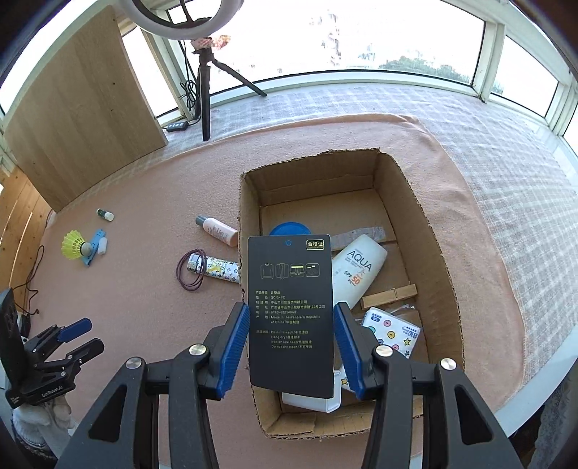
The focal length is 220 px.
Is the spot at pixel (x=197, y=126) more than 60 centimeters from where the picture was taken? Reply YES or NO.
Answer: NO
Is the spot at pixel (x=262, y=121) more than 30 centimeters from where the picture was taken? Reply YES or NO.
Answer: YES
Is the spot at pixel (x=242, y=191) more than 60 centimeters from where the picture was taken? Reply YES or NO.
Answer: NO
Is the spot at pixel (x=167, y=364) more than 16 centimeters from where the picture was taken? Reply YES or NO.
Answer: NO
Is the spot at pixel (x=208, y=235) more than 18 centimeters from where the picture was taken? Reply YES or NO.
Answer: YES
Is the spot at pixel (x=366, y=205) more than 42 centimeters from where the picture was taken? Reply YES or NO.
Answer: NO
